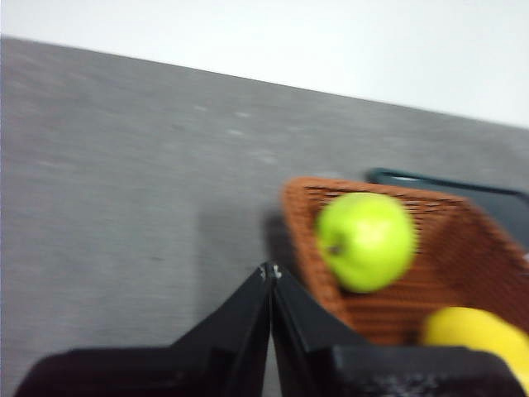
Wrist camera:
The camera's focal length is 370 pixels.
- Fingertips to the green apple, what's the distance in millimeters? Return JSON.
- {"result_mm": 134}
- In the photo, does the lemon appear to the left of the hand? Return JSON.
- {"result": false}
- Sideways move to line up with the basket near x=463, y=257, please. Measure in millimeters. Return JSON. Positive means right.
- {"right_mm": 170}
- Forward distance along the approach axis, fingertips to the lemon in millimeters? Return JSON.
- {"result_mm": 60}
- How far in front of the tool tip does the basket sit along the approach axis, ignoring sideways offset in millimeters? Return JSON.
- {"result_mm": 179}
